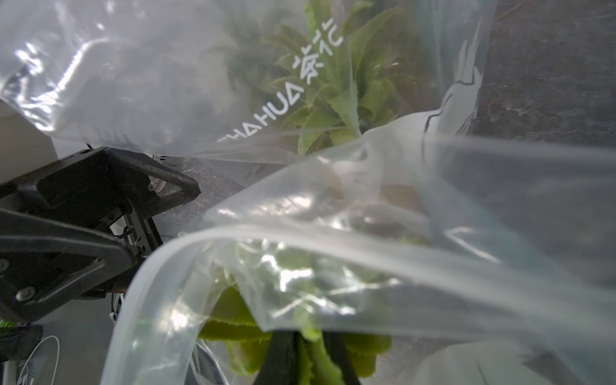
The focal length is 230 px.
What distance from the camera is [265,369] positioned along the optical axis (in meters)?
0.063

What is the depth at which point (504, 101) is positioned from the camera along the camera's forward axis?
0.271 metres

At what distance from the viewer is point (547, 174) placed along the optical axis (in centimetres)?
23.0

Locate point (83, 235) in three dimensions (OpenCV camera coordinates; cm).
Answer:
(-11.9, 2.1, 11.7)

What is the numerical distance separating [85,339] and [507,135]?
0.812 metres

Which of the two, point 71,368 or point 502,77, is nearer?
point 502,77

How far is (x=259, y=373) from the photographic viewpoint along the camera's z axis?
6.2 centimetres

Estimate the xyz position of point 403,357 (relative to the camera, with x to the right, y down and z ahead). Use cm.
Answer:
(9.6, 15.6, 23.0)

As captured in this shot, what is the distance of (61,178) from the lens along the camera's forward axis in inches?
5.85

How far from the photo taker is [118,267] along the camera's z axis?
125 millimetres

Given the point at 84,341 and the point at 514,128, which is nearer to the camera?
the point at 514,128

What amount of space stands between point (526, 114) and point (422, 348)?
0.870 ft

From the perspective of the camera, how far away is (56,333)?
0.529 meters

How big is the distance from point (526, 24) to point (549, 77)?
0.287 ft

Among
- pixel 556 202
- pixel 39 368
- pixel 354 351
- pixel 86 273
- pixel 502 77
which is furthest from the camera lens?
pixel 39 368

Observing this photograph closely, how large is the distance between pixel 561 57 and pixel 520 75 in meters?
0.041

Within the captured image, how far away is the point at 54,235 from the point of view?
11.4 centimetres

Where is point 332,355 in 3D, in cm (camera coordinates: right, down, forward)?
(0.7, 4.5, 6.7)

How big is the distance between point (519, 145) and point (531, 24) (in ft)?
0.551

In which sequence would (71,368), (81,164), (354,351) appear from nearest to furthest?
(354,351) → (81,164) → (71,368)

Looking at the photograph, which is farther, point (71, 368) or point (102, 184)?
point (71, 368)

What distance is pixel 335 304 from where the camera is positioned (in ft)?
0.283

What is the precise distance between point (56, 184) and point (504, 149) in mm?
405
